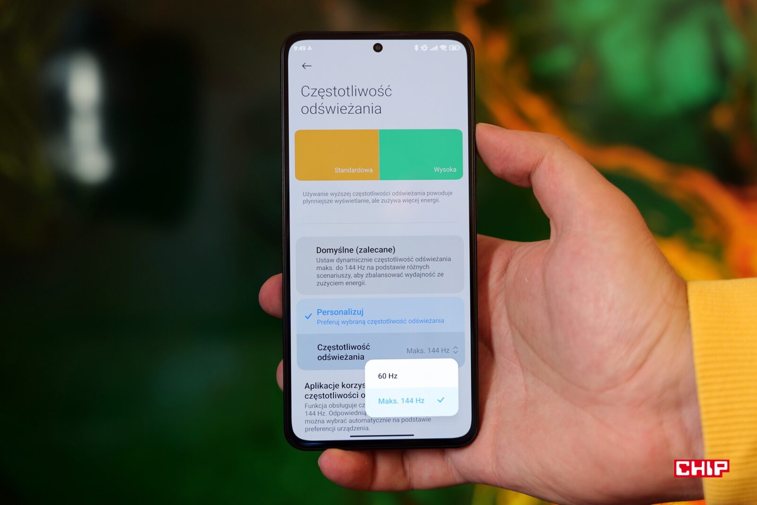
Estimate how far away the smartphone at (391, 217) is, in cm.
38.6
